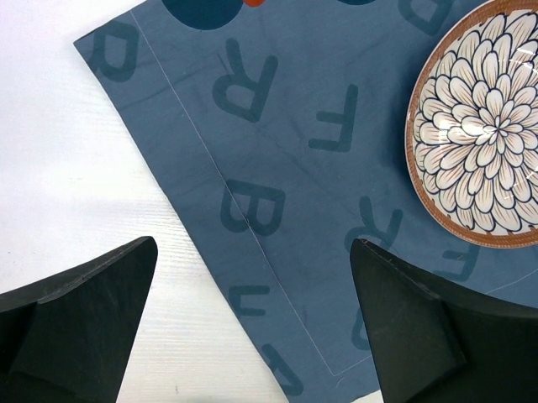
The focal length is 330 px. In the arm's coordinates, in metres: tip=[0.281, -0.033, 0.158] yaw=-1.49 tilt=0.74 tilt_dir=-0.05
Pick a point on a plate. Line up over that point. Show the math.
Plate: at (492, 126)
Spot straight below the gripper: (239, 202)
Error right in the picture ≈ 0.222 m
Error up in the picture ≈ 0.069 m
Picture right, in the arm's axes = (cos(yaw), sin(yaw)) = (cos(-1.49), sin(-1.49)) = (0.081, -0.997)
Picture up, in the arm's axes = (-sin(yaw), cos(yaw)) = (0.997, 0.081)
Move = error right × picture right + error up × picture up = 0.222 × (0.081, -0.997) + 0.069 × (0.997, 0.081) = (0.087, -0.216) m
Goal = tip + move = (0.281, -0.033) + (0.087, -0.216) = (0.368, -0.249) m
Distance to move = √(0.087² + (-0.216)²) = 0.233 m
Lined up before the move (within 0.02 m)? 0.233 ≥ 0.02, so no
